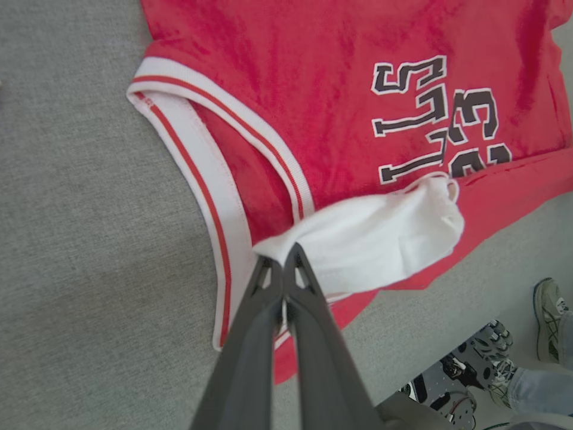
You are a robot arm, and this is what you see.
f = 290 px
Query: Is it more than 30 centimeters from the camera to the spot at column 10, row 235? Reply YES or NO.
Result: NO.
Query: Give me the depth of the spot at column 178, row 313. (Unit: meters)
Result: 0.154 meters.
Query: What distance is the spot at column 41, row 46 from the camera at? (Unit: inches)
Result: 5.4 inches.
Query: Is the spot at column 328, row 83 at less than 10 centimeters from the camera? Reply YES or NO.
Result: NO.
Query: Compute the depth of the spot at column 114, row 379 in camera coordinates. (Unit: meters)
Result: 0.139 meters.
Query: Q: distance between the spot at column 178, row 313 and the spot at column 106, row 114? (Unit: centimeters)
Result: 10.7 centimeters.
